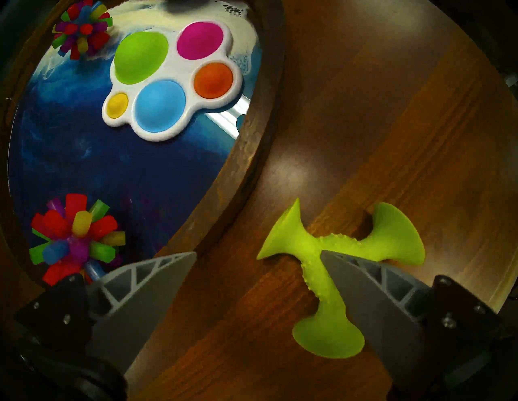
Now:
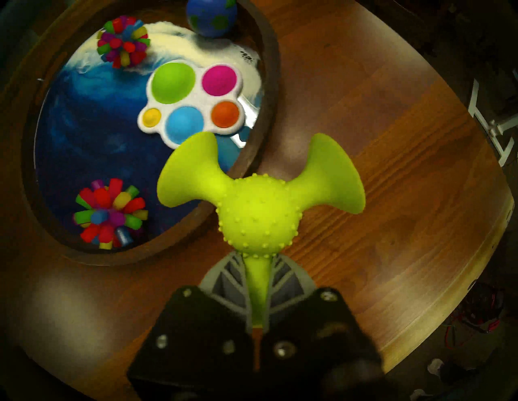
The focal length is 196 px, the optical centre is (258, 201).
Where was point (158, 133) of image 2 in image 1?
[127, 124]
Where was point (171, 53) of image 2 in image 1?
[138, 27]
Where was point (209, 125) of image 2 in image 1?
[193, 99]
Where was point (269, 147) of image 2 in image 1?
[282, 117]
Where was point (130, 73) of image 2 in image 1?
[93, 62]
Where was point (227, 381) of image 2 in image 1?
on the gripper
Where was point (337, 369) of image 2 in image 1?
on the gripper
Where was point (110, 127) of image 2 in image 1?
[75, 130]
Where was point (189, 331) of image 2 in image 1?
on the gripper
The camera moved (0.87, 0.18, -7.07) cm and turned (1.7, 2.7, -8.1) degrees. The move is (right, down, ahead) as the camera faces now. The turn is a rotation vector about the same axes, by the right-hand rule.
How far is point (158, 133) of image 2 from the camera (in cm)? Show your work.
Same point in image 1: (127, 124)
Lens distortion: too large to triangulate
Depth ~ 23.4 cm
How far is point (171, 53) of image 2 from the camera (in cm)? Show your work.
Same point in image 1: (138, 27)
Lens distortion: too large to triangulate
Depth ~ 24.1 cm
